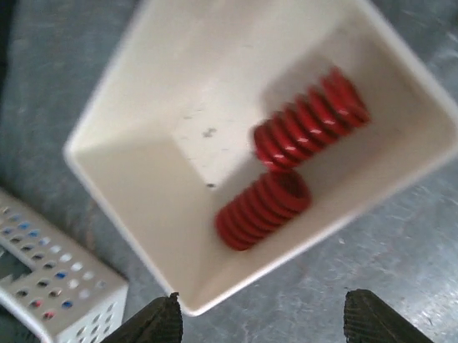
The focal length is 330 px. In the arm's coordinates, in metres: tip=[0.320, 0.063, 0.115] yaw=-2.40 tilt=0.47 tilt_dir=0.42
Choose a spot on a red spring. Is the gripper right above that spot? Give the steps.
Red spring: pixel (279, 196)
Where the gripper would land: (329, 209)
Error right in the image: about -0.022 m
Error up in the image: about 0.010 m
Image right, in the arm's axes = (cos(yaw), sin(yaw)) = (cos(-2.40), sin(-2.40)) = (-0.737, -0.675)
Image up, in the arm's axes = (-sin(yaw), cos(yaw)) = (0.675, -0.737)
Move = error right * image right + error up * image up = -0.022 * (-0.737, -0.675) + 0.010 * (0.675, -0.737) = (0.023, 0.007) m
New position = tip + move = (0.320, 0.063) + (0.023, 0.007) = (0.343, 0.070) m
Length of the move = sqrt(0.023^2 + 0.007^2) = 0.024 m
Lined up (within 0.02 m)? 0.024 >= 0.02, so no
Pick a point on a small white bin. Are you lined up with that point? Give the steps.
Small white bin: pixel (200, 70)
Where the gripper would land: (329, 209)
Error right in the image: about -0.079 m
Error up in the image: about 0.072 m
Image right, in the arm's axes = (cos(yaw), sin(yaw)) = (cos(-2.40), sin(-2.40)) = (-0.737, -0.675)
Image up, in the arm's axes = (-sin(yaw), cos(yaw)) = (0.675, -0.737)
Move = error right * image right + error up * image up = -0.079 * (-0.737, -0.675) + 0.072 * (0.675, -0.737) = (0.107, 0.000) m
New position = tip + move = (0.320, 0.063) + (0.107, 0.000) = (0.427, 0.063) m
Length of the move = sqrt(0.107^2 + 0.000^2) = 0.107 m
Lined up (within 0.02 m)? 0.107 >= 0.02, so no
